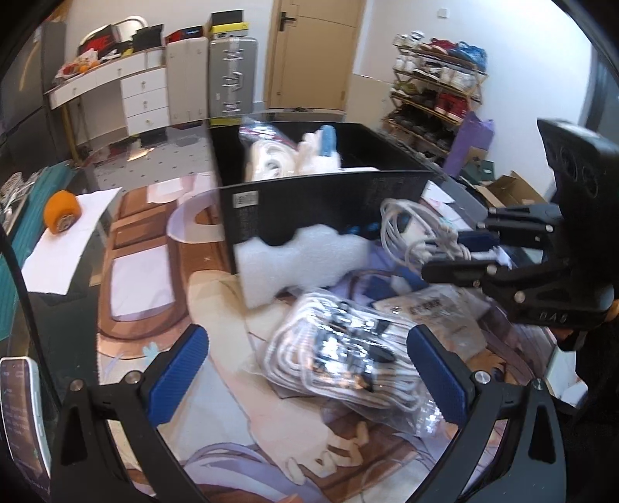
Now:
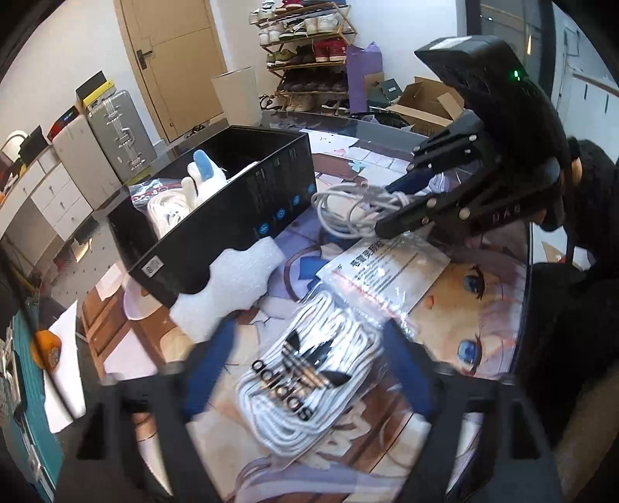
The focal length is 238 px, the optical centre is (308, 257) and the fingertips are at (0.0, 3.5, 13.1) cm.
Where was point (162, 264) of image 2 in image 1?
[255, 203]
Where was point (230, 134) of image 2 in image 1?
[354, 129]
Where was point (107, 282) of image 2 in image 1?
[163, 189]
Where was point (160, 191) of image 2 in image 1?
[272, 139]
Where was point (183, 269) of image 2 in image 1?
[266, 219]
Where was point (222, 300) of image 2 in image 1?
[298, 268]
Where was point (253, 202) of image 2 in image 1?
[363, 202]
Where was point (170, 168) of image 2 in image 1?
[290, 125]
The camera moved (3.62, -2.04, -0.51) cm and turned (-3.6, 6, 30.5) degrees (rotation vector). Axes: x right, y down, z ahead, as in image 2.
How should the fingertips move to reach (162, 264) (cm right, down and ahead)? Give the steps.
In image 1: (255, 203)
Lens distortion: too large to triangulate
Depth: about 13.0 cm
Right of the camera: about -9.2 cm
Down from the camera: about 0.5 cm
From the fingertips = (right, down, depth) - fingertips = (-9.2, 0.5, 13.0) - (0.0, 3.5, 13.1) = (-9.2, -3.0, -0.1) cm
Between the fingers? no
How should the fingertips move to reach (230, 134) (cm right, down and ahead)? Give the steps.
In image 1: (354, 129)
Lens distortion: too large to triangulate
Depth: about 23.2 cm
Right of the camera: about -8.7 cm
Down from the camera: about -13.8 cm
From the fingertips = (right, down, depth) - fingertips = (-8.7, -13.8, 23.2) - (0.0, 3.5, 13.1) = (-8.7, -17.3, 10.1) cm
Between the fingers? no
